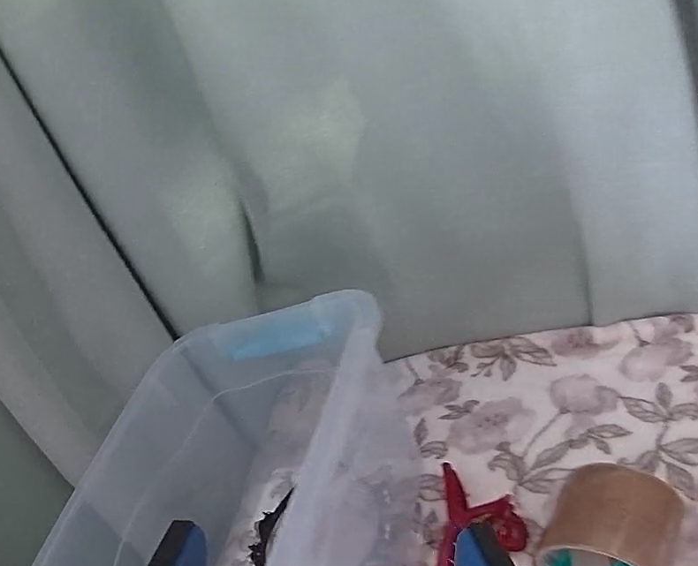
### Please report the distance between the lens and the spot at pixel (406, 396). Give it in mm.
516

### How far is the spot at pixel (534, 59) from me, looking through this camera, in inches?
12.7

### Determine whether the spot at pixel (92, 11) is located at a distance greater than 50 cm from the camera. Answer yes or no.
No.

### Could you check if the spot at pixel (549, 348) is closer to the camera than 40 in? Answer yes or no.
Yes.

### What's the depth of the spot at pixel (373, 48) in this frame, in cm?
33.7

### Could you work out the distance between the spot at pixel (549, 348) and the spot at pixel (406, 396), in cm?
14.5

